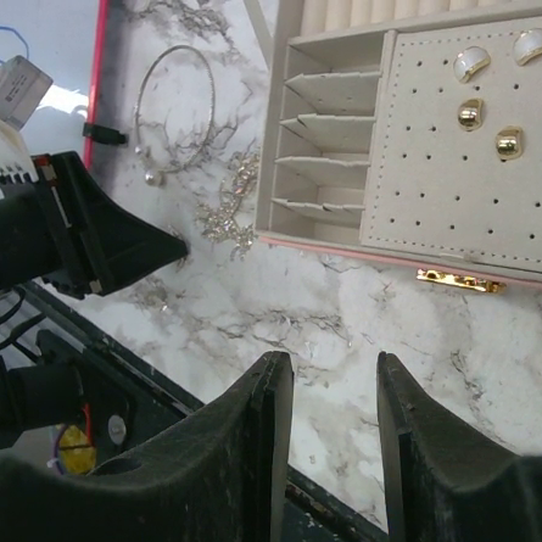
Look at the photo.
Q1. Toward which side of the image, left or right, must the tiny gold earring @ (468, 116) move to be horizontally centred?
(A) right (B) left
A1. (B)

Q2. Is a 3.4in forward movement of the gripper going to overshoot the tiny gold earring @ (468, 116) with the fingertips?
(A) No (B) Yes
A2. (A)

